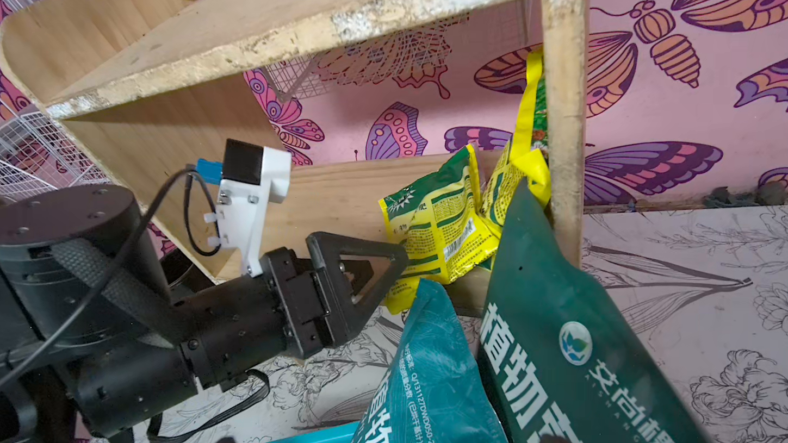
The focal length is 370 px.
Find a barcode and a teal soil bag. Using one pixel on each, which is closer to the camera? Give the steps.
Barcode: pixel (452, 248), depth ≈ 30.0 cm
Teal soil bag: pixel (575, 382), depth ≈ 17.2 cm
Depths: 17.2 < 30.0
Closer: teal soil bag
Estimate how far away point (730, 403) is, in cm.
37.1
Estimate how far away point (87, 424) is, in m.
0.188
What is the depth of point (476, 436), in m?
0.218
